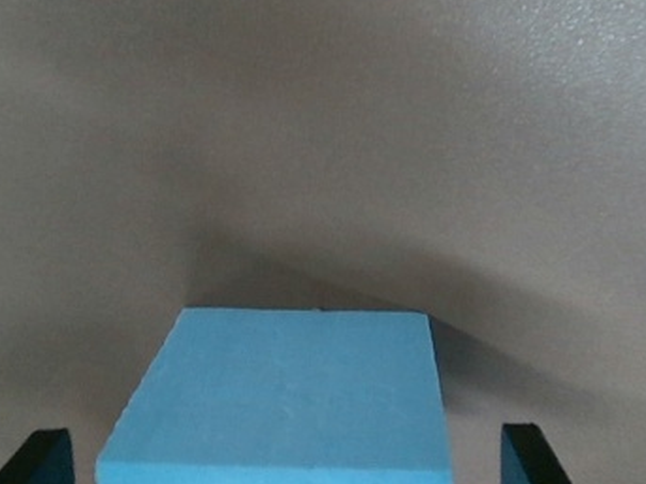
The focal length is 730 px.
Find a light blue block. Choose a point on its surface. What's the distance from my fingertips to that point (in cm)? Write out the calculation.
Where the fingertips would meet: at (288, 439), depth: about 16.4 cm
Light blue block: at (275, 477), depth: about 12.2 cm
Forward = object depth - fingertip depth = 12.2 - 16.4 = -4.2 cm
Right of the fingertips: about 0.1 cm
Down from the fingertips: about -0.9 cm
Straight-line distance = sqrt(forward^2 + right^2 + down^2) = sqrt((-4.2)^2 + 0.1^2 + (-0.9)^2) = 4.3 cm
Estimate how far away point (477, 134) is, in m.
0.16
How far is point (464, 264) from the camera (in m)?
0.17
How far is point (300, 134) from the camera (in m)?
0.16
